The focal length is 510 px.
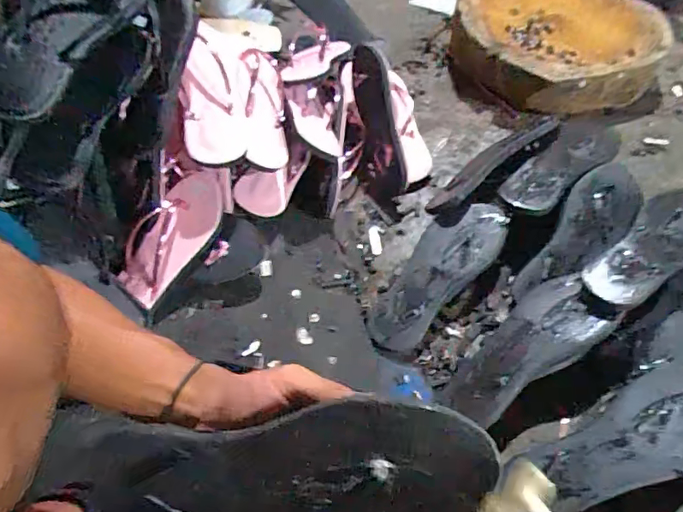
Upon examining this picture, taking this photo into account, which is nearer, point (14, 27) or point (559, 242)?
point (14, 27)

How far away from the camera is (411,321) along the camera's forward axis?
2.020ft

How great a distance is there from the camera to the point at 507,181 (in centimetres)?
67.0

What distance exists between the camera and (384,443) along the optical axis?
0.268 m

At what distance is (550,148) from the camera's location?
698 millimetres

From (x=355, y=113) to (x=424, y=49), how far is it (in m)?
0.282

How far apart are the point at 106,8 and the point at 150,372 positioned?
414 millimetres

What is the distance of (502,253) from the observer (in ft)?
2.122

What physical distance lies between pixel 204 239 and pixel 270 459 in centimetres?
42.2

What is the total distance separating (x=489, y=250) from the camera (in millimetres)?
648

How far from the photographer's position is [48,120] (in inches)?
21.65

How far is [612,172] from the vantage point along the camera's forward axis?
674mm

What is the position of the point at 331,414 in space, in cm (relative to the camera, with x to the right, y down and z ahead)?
(-0.5, 8.9, 28.4)

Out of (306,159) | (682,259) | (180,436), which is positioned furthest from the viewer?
(306,159)

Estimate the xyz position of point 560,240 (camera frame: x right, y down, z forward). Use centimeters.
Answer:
(27.9, -2.0, 63.8)

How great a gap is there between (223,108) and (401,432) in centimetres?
54.1

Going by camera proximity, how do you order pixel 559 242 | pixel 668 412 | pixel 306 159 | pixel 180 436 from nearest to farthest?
pixel 180 436 → pixel 668 412 → pixel 559 242 → pixel 306 159

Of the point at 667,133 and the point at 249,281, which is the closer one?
the point at 249,281

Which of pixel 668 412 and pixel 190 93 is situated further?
pixel 190 93

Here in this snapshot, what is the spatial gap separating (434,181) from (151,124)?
0.396 m

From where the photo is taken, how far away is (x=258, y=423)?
299 mm

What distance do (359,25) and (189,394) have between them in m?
0.954

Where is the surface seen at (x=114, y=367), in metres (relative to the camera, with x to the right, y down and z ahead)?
(-0.149, 0.075, 0.348)
